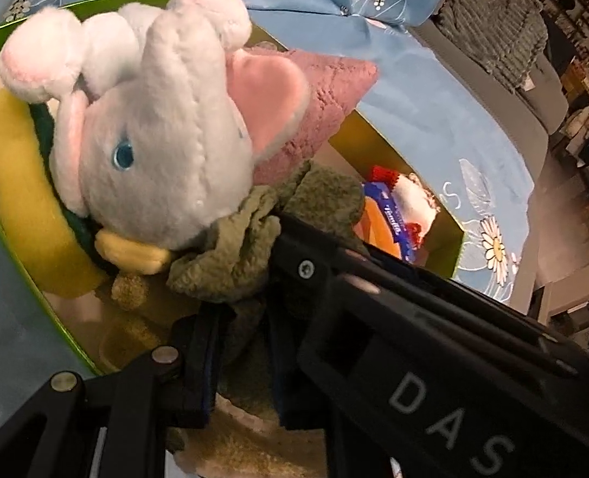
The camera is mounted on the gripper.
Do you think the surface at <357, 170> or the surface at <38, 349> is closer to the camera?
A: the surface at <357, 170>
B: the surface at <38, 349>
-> B
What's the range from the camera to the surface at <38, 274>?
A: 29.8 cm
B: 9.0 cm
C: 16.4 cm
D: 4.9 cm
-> B
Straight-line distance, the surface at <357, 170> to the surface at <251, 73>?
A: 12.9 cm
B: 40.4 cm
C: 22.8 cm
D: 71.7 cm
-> A
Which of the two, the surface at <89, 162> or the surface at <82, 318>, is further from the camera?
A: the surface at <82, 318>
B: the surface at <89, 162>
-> A
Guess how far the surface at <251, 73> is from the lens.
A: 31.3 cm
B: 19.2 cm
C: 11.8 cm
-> C
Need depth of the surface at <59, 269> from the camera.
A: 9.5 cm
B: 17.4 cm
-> A
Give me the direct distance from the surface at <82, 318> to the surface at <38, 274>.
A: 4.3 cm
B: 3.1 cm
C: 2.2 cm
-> A
